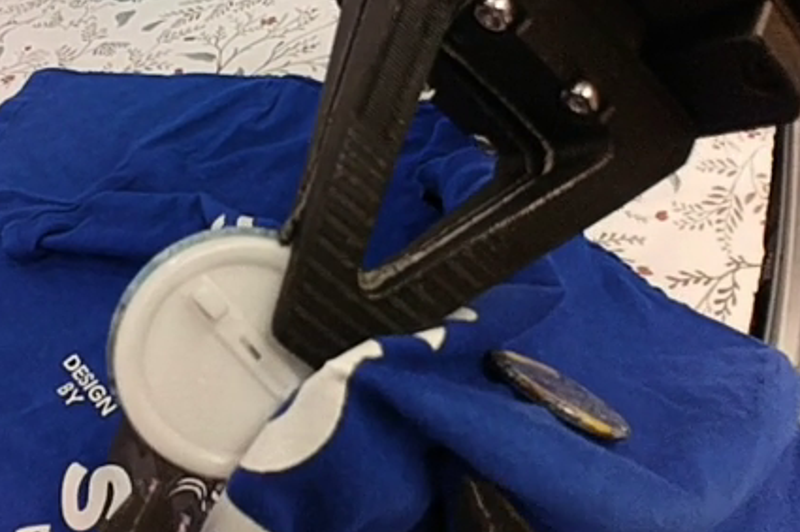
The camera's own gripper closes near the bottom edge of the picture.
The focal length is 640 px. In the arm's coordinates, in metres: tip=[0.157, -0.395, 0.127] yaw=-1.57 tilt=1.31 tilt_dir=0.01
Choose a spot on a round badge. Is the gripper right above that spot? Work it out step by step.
Round badge: pixel (202, 375)
Where the gripper would land: (314, 511)
Gap right in the image ≈ -0.017 m
Gap up in the image ≈ 0.018 m
Image right, in the arm's axes = (cos(yaw), sin(yaw)) = (cos(-1.57), sin(-1.57)) = (0.001, -1.000)
Image up, in the arm's axes = (-sin(yaw), cos(yaw)) = (1.000, 0.001)
Move = gap right · image right + gap up · image up = -0.017 · (0.001, -1.000) + 0.018 · (1.000, 0.001) = (0.018, 0.017) m
Goal = tip + move = (0.157, -0.395) + (0.018, 0.017) = (0.175, -0.378) m
Length of the move = √(0.018² + 0.017²) = 0.025 m
Lined up (within 0.02 m)? 0.025 ≥ 0.02, so no
